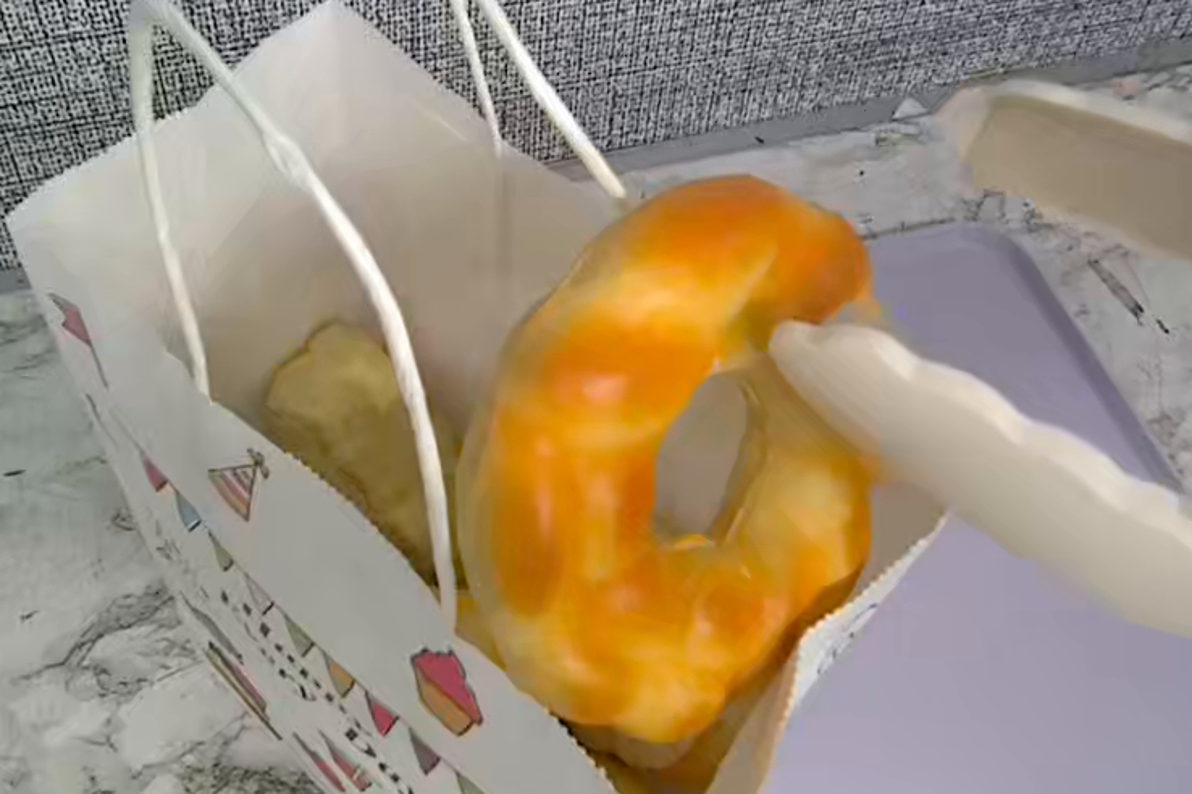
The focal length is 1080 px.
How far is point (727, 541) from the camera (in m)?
0.20
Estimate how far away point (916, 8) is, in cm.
67.6
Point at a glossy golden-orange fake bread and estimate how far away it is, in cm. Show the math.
Location: (635, 622)
Opposite edges: (505, 665), (863, 251)
Span in pixels = √((863 - 505)² + (665 - 251)²) = 547 px
Actual span ≈ 9.3 cm
Depth = focal length × actual span / span in pixels = 1080 × 9.3 / 547 = 18.4 cm
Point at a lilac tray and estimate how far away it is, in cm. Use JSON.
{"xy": [1055, 789], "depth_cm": 46.8}
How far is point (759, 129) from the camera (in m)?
0.68
